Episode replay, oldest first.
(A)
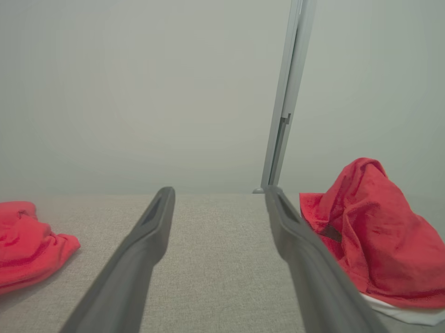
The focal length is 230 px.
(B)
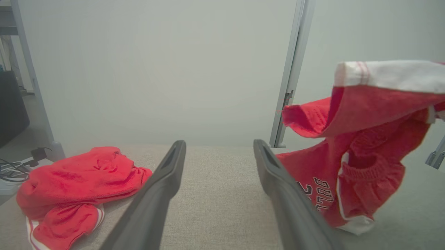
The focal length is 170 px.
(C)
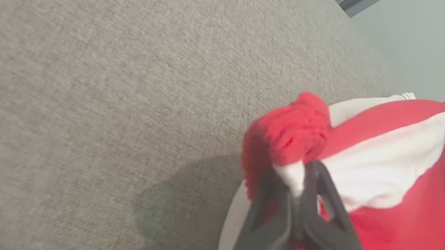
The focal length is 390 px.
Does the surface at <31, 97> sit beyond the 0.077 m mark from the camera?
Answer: Yes
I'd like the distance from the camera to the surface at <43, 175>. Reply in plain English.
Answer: The surface at <43, 175> sits about 0.112 m away.
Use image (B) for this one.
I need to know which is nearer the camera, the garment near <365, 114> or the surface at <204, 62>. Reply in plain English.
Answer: The garment near <365, 114> sits closer.
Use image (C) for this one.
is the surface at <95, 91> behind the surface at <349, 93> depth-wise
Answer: No
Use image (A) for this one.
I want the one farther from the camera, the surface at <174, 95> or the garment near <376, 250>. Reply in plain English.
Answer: That's the surface at <174, 95>.
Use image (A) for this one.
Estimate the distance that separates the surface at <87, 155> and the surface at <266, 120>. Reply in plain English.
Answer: About 0.521 m, straight-line.
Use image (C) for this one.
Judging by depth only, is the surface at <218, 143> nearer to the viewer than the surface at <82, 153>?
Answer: No
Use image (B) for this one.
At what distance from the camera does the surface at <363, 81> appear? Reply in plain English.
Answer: Maybe 0.119 m.
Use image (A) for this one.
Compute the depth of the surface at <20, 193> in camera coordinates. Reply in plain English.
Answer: 0.620 m from the camera.
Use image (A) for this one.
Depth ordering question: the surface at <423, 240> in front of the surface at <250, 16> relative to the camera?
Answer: Yes
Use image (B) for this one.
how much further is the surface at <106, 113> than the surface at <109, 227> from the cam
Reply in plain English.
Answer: Around 0.430 m deeper.
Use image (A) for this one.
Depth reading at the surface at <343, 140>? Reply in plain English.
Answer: Approximately 0.780 m.
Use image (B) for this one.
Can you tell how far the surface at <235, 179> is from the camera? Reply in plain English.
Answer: It's 0.334 m away.
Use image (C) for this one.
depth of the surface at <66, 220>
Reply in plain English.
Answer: Approximately 0.112 m.
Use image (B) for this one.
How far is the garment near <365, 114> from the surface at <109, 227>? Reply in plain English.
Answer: About 0.317 m, straight-line.
